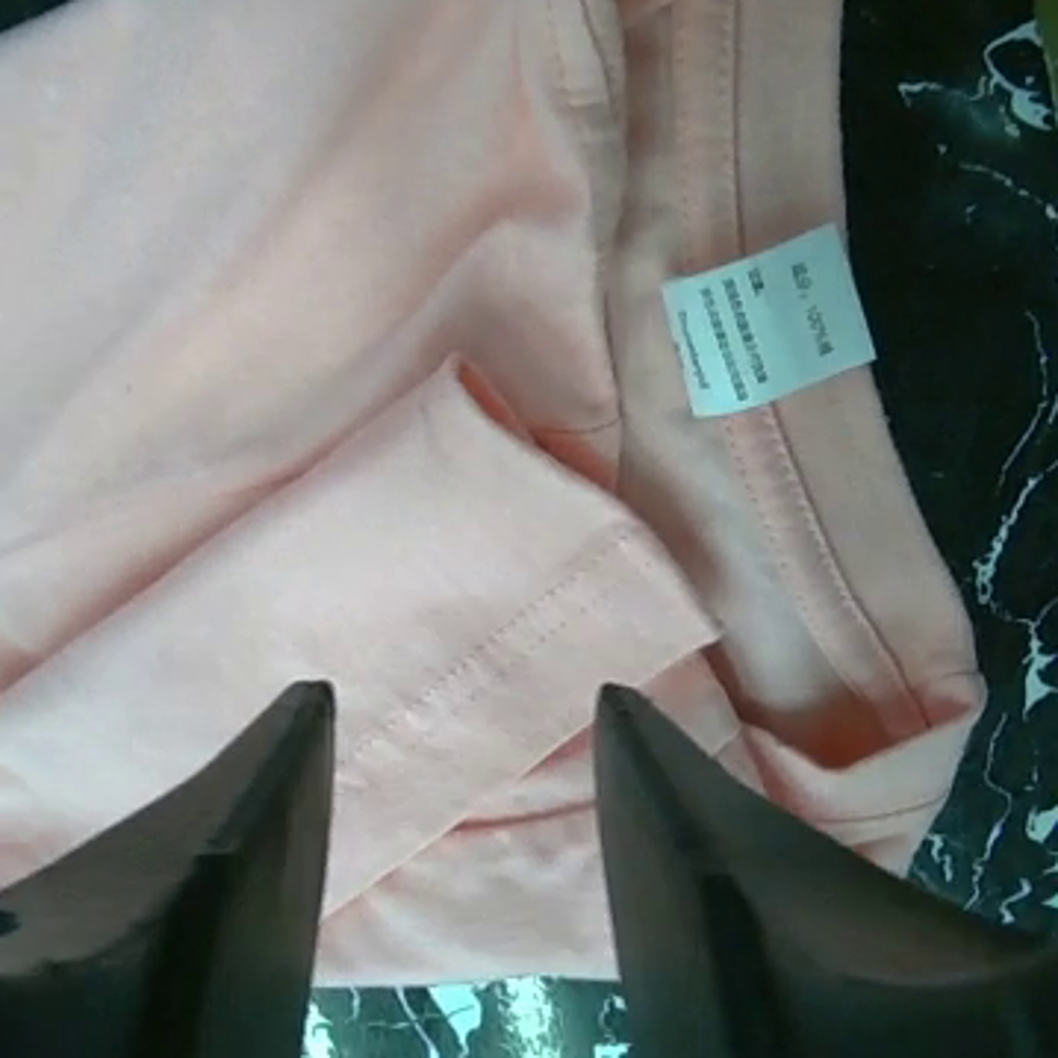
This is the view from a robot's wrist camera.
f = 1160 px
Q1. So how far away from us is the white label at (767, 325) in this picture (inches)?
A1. 7.8 in

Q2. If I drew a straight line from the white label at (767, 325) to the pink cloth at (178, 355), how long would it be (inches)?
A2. 4.5 in

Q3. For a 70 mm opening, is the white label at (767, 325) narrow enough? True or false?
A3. true

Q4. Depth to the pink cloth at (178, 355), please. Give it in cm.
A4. 23.1 cm

